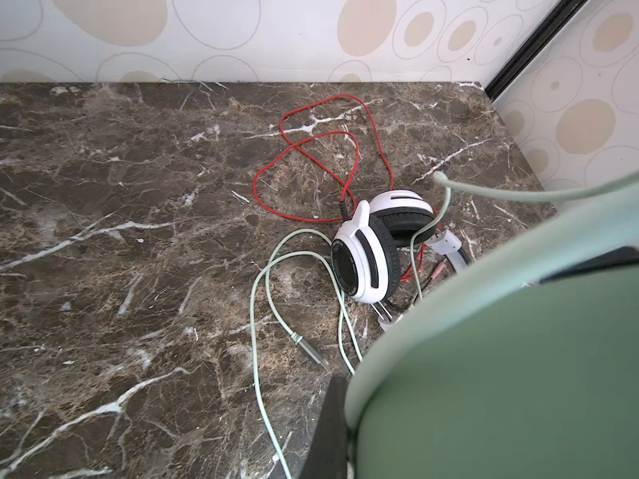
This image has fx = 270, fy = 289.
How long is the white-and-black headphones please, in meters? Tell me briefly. Best guess, 0.140 metres.
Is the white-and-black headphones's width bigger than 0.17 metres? No.
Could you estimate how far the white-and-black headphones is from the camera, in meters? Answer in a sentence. That's 0.325 metres.
